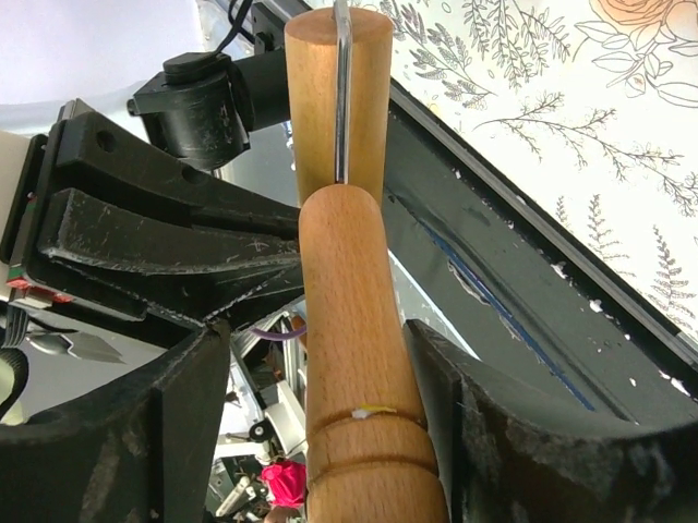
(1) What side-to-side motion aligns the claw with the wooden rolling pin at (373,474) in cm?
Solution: 1.2 centimetres to the right
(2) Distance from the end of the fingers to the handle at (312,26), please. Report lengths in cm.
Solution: Roughly 10.6 centimetres
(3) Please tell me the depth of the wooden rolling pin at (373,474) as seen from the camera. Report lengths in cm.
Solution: Roughly 9.1 centimetres
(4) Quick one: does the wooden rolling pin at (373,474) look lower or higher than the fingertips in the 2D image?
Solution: Lower
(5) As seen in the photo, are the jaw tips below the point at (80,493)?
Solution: No
